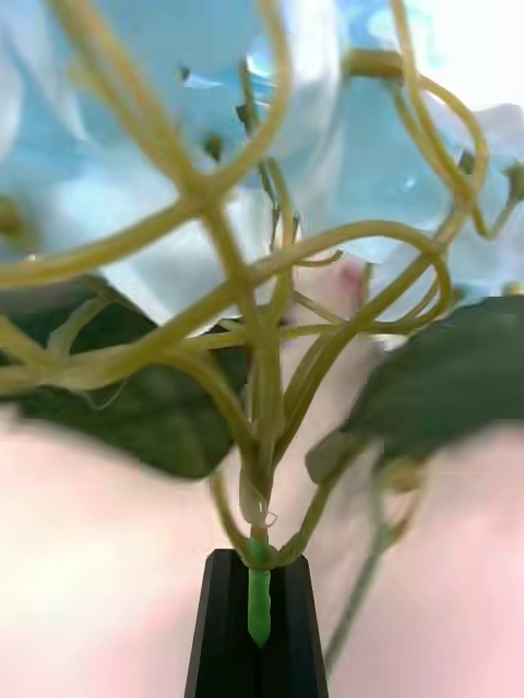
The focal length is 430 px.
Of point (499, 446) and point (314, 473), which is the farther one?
point (499, 446)

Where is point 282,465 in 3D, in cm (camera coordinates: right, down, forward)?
(1.0, 4.9, 18.2)

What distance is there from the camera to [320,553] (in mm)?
183

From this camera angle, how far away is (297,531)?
18.2 centimetres

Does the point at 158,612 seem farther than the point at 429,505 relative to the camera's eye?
No

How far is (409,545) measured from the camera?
0.194 meters

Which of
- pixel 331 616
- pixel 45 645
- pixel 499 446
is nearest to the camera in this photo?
pixel 45 645

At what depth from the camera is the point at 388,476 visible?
181 mm

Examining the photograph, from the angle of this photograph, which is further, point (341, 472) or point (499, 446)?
point (499, 446)

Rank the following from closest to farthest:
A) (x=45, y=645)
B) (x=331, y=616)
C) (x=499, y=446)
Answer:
(x=45, y=645), (x=331, y=616), (x=499, y=446)

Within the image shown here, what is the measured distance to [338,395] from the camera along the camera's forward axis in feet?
0.580

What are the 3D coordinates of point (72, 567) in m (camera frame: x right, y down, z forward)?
(-0.070, 0.082, 0.158)

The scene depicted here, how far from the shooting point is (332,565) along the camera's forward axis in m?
0.184

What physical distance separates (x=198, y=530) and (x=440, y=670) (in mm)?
133

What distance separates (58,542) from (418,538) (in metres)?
0.153

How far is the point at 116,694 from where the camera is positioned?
16.0 centimetres

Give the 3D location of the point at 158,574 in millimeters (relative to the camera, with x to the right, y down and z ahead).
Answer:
(-39, 88, 166)

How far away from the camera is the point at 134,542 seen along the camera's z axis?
16.4cm

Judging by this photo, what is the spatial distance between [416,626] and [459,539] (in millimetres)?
44

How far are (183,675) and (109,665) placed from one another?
2.9cm

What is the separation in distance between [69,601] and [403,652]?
0.146 meters

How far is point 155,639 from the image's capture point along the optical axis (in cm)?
16.4

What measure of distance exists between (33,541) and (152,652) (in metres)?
0.063
